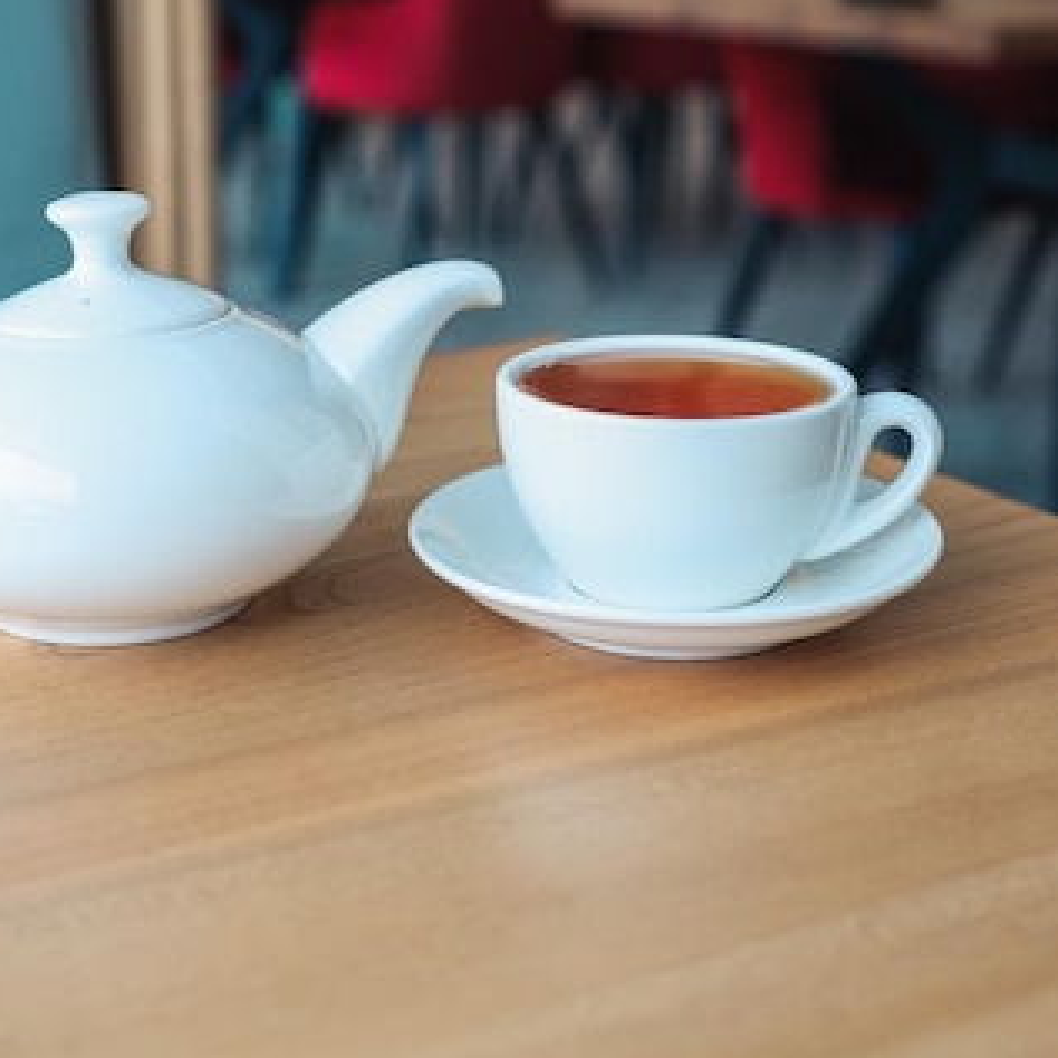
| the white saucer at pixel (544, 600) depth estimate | 0.98 m |
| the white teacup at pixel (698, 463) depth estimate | 0.96 m |
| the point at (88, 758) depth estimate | 0.93 m |
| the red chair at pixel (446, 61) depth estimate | 4.47 m |
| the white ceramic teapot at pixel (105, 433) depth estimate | 0.97 m |
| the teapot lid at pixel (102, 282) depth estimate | 1.01 m |
